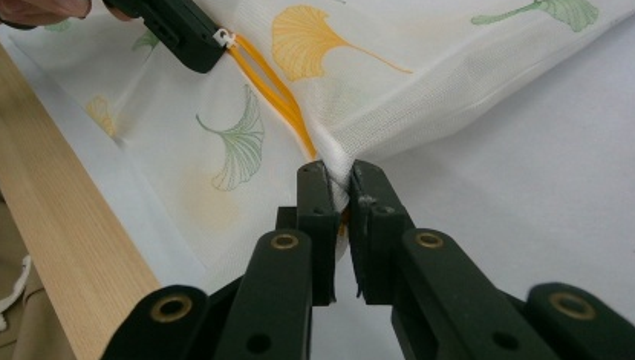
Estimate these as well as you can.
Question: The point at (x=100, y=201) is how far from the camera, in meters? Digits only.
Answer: 0.228

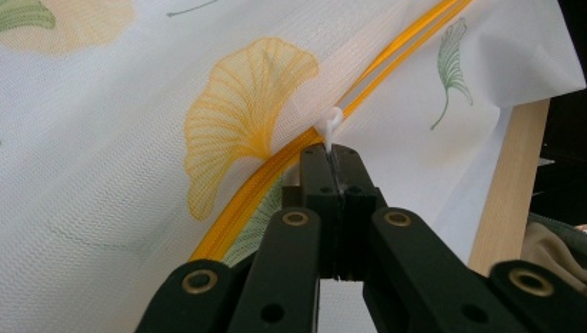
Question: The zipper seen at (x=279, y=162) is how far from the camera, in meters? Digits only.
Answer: 0.119

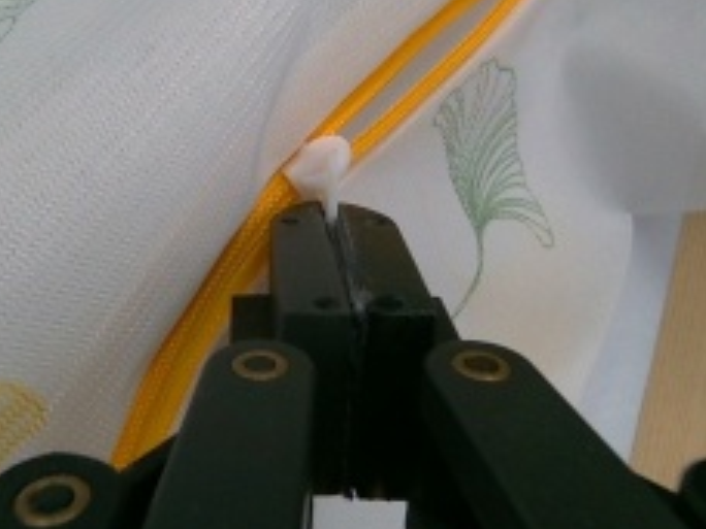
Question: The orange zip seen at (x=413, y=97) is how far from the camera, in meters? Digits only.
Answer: 0.144

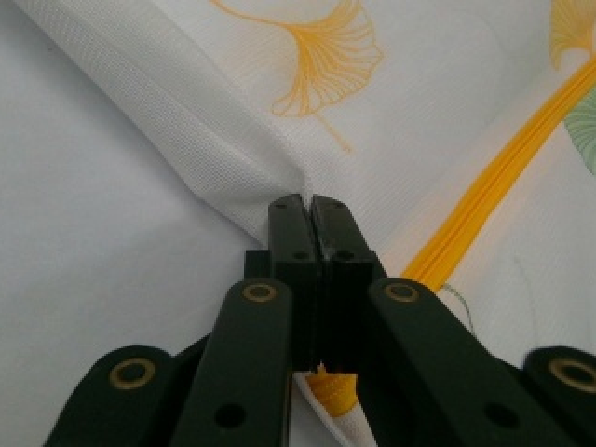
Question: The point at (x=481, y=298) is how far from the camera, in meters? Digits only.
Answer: 0.159

